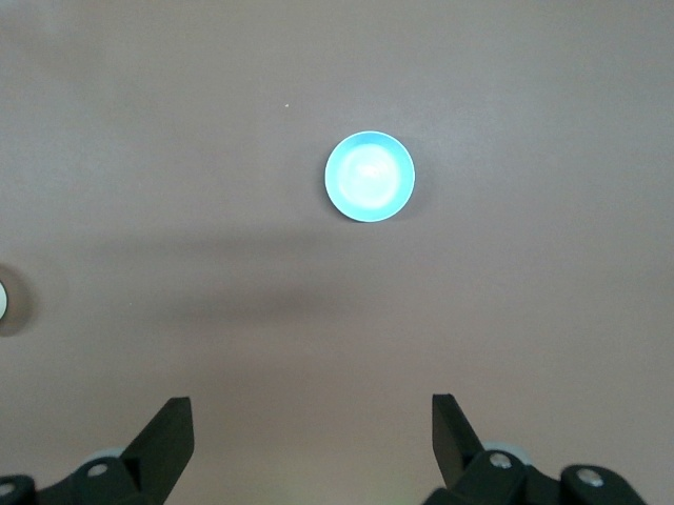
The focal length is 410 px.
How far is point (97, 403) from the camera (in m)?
0.664
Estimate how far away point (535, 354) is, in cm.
62.0
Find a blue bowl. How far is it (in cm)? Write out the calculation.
Pixel: (370, 177)
Edge pixels: (337, 209), (401, 144)
Size in the image = sqrt((401 - 337)**2 + (209 - 144)**2) = 91 px
Real size ~ 12.5 cm
Depth = focal length * real size / size in the image = 410 * 12.5 / 91 = 56.3 cm
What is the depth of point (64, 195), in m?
0.604
